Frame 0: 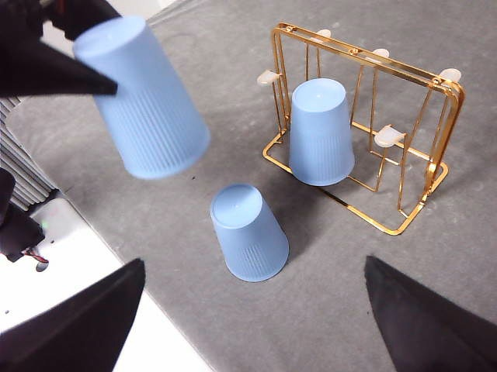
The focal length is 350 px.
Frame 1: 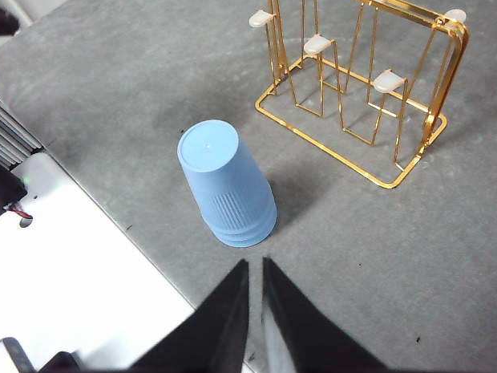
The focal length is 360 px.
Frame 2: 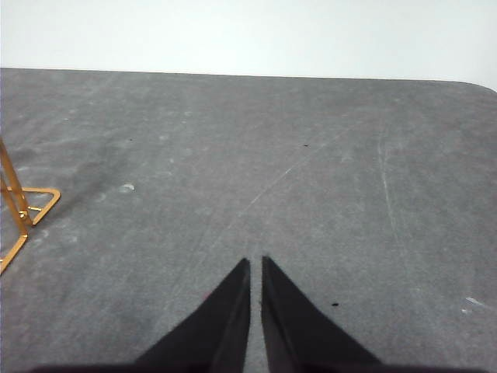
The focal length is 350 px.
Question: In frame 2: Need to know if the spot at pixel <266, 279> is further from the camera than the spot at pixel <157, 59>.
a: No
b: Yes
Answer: a

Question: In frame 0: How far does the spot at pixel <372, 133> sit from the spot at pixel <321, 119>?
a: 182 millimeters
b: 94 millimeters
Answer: a

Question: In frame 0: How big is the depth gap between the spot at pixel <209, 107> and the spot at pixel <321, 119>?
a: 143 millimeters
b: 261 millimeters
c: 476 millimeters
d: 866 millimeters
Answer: b

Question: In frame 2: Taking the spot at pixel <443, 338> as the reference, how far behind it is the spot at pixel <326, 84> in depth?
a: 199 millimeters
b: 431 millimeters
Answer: b

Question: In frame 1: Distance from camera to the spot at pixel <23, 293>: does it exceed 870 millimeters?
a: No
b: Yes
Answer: a

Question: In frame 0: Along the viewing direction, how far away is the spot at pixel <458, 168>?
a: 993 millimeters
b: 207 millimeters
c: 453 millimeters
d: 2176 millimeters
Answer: c

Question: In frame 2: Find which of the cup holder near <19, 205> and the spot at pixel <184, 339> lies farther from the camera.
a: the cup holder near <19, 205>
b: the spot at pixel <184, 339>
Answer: a

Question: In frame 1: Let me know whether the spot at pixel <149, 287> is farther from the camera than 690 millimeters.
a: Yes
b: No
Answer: b

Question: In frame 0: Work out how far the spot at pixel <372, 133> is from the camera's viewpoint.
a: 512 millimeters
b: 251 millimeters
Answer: a

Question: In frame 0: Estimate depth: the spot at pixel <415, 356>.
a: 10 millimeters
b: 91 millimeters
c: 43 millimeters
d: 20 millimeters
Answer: b

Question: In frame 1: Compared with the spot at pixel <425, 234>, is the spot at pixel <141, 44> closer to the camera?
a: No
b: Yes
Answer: a

